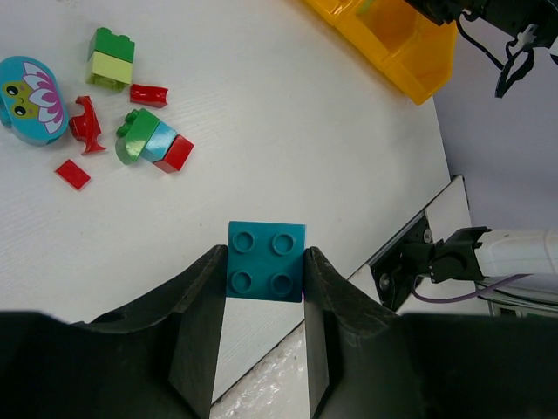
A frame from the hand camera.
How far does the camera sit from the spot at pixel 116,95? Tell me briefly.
The distance between the lens and the spot at pixel 116,95 is 0.321m.

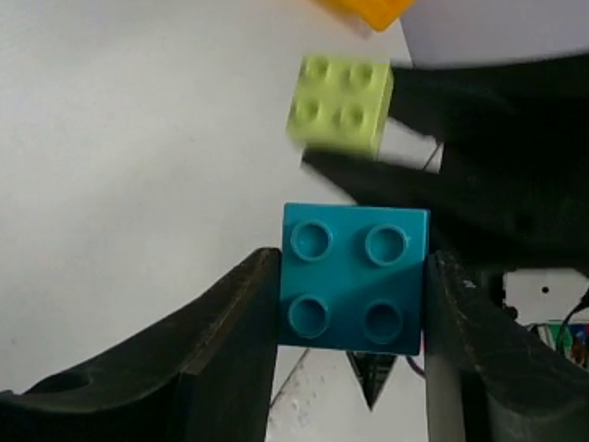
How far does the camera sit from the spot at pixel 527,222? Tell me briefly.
The distance between the lens and the spot at pixel 527,222 is 0.217m.

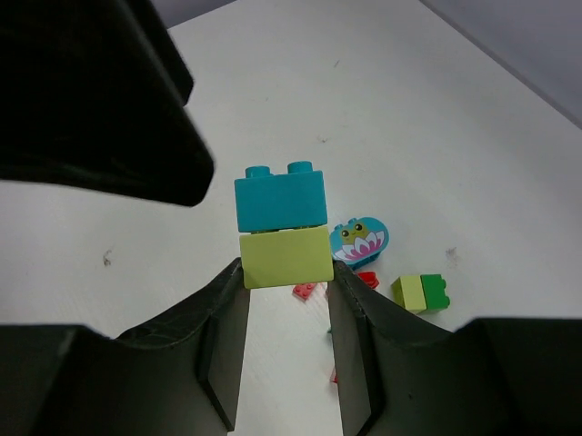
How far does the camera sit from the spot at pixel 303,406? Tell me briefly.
The distance between the lens and the spot at pixel 303,406 is 0.309m.

